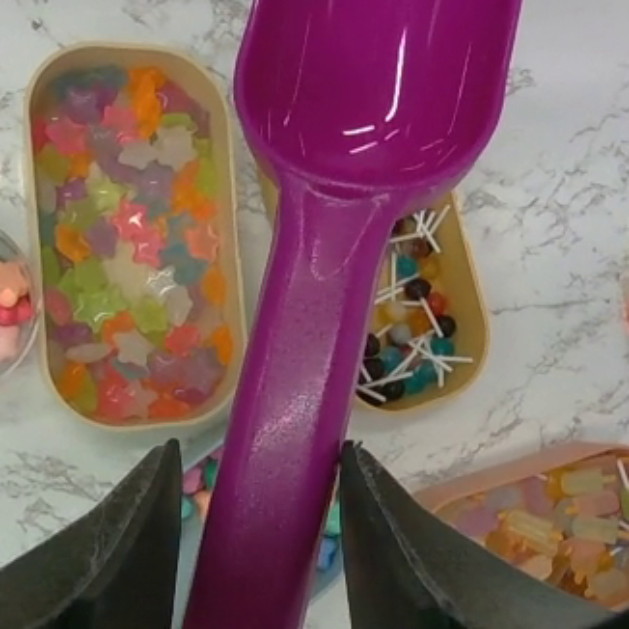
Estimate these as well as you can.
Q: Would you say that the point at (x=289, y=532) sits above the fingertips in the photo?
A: no
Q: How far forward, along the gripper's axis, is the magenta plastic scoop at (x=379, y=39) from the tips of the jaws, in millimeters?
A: 77 millimeters
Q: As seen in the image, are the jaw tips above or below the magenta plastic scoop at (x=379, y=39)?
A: below
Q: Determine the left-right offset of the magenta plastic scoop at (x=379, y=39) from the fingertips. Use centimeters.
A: 2.6 centimeters to the right
